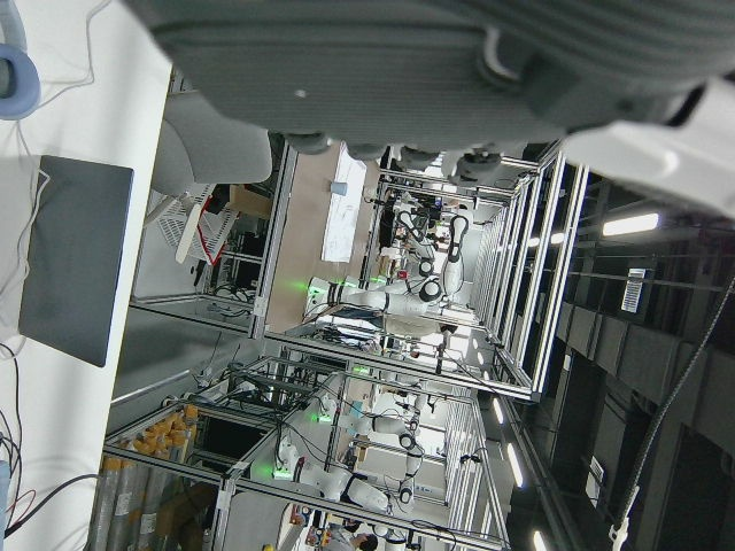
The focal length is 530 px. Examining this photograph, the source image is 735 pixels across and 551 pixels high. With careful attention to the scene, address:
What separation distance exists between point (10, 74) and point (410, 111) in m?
0.891

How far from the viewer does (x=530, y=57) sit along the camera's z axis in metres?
0.090

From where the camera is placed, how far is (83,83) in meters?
0.912

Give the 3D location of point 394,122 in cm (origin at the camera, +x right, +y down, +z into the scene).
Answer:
(0.5, -3.3, 11.5)

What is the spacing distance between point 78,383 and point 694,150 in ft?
3.633

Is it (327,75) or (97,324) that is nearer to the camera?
(327,75)

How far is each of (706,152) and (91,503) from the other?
4.053ft

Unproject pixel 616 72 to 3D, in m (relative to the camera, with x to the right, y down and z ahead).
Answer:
(0.038, -0.031, 0.082)

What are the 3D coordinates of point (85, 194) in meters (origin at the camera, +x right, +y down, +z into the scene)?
(-0.464, -0.129, 0.867)

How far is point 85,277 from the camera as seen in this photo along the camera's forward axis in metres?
0.866

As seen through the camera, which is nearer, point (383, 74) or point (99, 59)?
point (383, 74)

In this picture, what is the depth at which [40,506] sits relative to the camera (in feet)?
3.198

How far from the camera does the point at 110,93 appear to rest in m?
0.954

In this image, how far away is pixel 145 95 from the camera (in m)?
1.010

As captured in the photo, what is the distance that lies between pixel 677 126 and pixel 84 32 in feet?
3.407

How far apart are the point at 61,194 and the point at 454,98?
937 millimetres

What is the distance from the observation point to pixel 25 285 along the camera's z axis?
2.915 ft

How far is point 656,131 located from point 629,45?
0.031 m

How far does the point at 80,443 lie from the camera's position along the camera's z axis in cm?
102.1

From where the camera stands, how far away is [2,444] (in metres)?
0.907

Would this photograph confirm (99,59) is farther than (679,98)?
Yes
